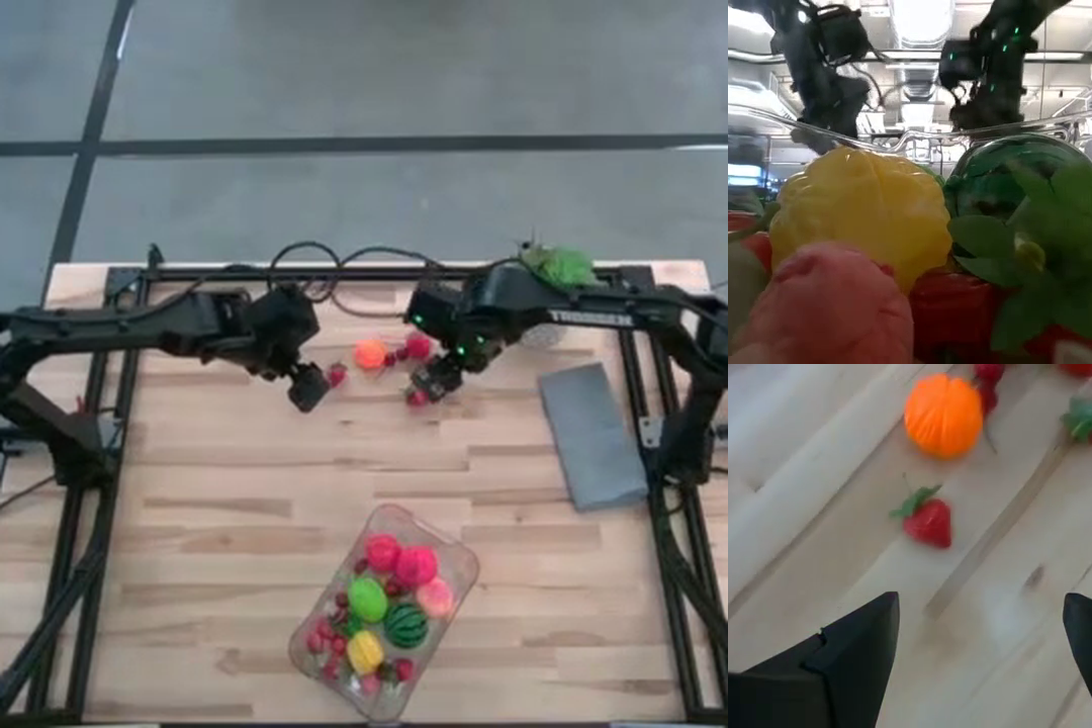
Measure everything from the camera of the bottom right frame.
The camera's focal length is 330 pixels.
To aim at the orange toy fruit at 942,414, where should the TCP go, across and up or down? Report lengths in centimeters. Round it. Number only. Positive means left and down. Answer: [2, -6]
